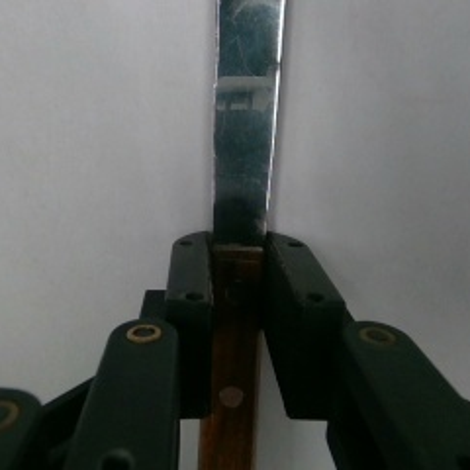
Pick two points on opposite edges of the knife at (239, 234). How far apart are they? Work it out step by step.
Physical span ≈ 1.1 cm
Edges: (212, 233), (265, 235)
Span in pixels = √((265 - 212)² + (235 - 233)²) = 53 px
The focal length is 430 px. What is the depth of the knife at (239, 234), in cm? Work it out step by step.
Depth = focal length × physical span / span in pixels = 430 × 1.1 / 53 = 8.9 cm
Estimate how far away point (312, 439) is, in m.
0.10
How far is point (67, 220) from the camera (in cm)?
10.5
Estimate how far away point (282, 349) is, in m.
0.08
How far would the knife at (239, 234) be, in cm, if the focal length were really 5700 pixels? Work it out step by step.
Depth = focal length × physical span / span in pixels = 5700 × 1.1 / 53 = 118.3 cm
